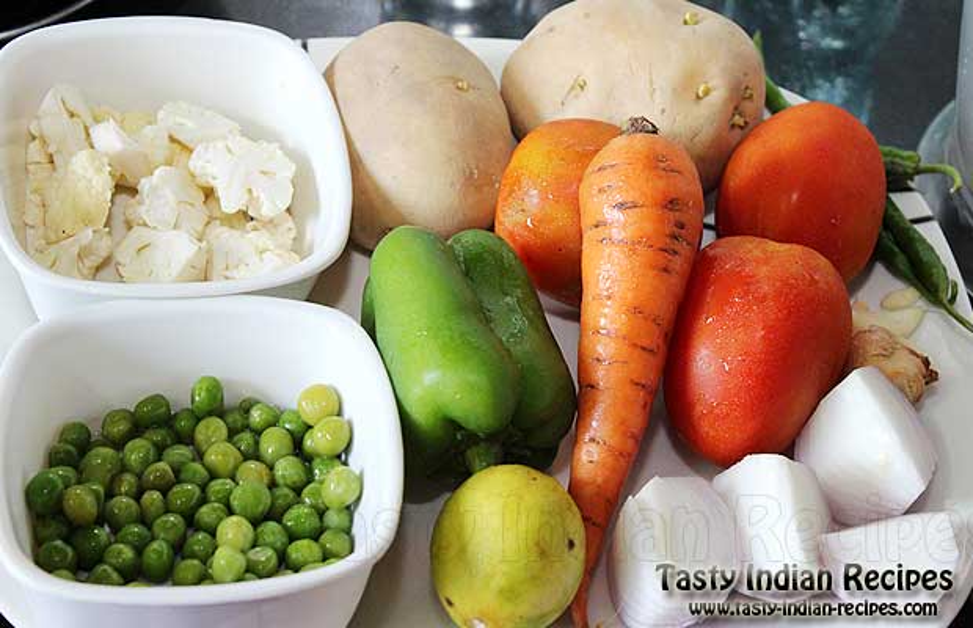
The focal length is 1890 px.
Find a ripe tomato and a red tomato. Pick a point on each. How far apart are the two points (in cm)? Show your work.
Ripe tomato: at (550, 201), depth ≈ 62.6 cm
Red tomato: at (755, 347), depth ≈ 57.9 cm
Gap across the image ≈ 7.7 cm
Depth gap = 62.6 - 57.9 = 4.7 cm
Total distance = √(gap across the image² + depth gap²) = √(7.7² + 4.7²) = 9.0 cm
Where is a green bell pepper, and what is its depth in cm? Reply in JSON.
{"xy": [465, 352], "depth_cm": 55.9}
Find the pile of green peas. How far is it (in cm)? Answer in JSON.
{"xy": [198, 490], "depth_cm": 56.4}
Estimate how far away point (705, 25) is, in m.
0.681
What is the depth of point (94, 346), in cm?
57.8
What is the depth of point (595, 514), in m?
0.577
